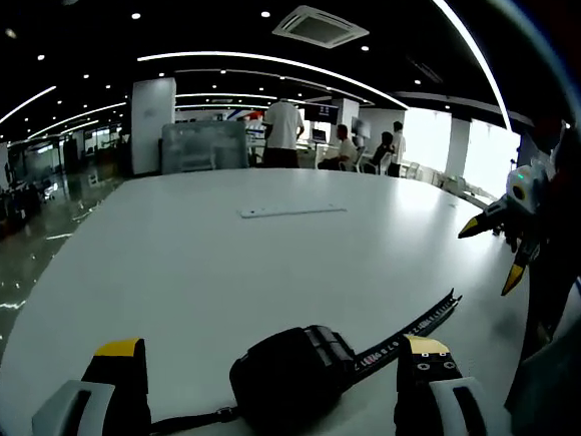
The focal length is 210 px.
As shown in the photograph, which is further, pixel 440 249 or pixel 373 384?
pixel 440 249

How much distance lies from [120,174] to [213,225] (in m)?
5.108

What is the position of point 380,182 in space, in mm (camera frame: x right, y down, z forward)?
(480, -195, 1062)

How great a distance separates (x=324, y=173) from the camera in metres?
1.037

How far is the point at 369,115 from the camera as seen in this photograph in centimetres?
608.1

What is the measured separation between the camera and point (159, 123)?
379.9cm

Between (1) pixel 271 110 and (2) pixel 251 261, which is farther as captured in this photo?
(1) pixel 271 110

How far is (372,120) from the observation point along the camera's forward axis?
19.717 ft

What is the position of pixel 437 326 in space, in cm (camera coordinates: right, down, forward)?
(19.9, 13.8, 20.7)

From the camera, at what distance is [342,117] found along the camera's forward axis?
19.158 feet

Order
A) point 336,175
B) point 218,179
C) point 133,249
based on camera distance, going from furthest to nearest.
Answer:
1. point 336,175
2. point 218,179
3. point 133,249

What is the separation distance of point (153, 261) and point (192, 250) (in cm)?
6.9

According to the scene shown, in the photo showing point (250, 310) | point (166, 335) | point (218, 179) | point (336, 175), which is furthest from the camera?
point (336, 175)

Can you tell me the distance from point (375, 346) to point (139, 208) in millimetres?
585

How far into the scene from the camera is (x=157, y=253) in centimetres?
29.8

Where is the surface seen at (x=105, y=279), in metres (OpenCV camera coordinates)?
(-0.273, 0.083, 0.216)

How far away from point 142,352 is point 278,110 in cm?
292.3

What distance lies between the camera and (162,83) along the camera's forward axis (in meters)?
3.497

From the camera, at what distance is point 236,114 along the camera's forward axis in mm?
5484

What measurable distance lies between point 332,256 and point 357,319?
0.138 m

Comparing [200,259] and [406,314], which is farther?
[200,259]

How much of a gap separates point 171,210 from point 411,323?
53.1 centimetres

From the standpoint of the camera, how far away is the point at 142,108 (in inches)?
136.34
